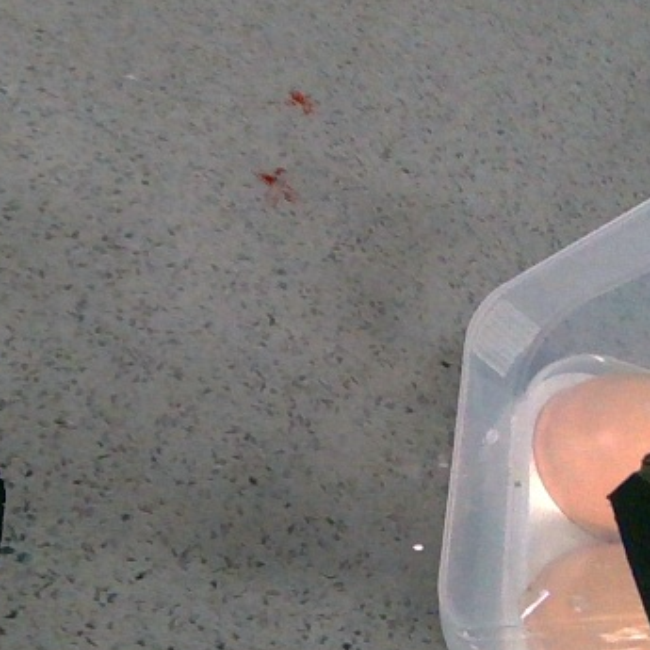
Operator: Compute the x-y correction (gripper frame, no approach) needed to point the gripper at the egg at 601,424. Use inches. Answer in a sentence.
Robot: The alignment correction needed for the egg at 601,424 in gripper coordinates is 2.9 inches to the right and 1.4 inches down.
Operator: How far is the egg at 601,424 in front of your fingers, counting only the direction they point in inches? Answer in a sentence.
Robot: Along where the gripper points, the separation between its tips and the egg at 601,424 is 2.3 inches.
